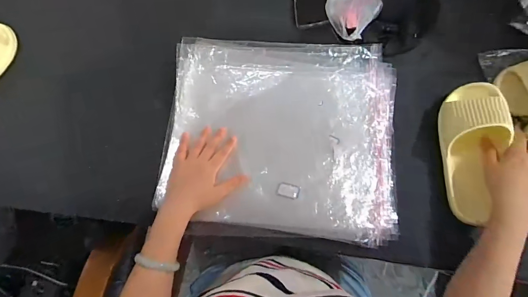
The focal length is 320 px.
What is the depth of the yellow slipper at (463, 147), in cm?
54.0
